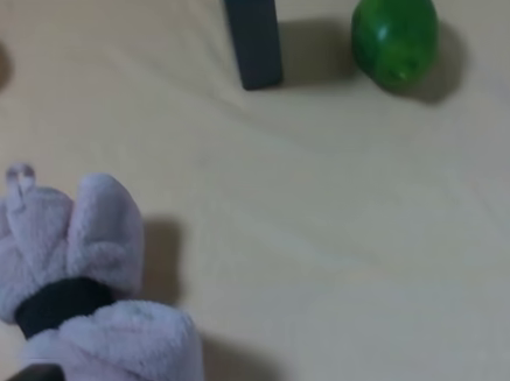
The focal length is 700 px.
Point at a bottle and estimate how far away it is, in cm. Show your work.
Location: (245, 13)
Edges: (226, 21), (275, 10)
Size in the image = sqrt((275 - 226)^2 + (21 - 10)^2) = 50 px
True size: about 3.4 cm
Distance = focal length * true size / size in the image = 700 * 3.4 / 50 = 47.6 cm
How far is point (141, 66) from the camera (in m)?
0.553
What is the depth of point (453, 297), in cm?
46.3
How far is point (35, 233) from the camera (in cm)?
40.7
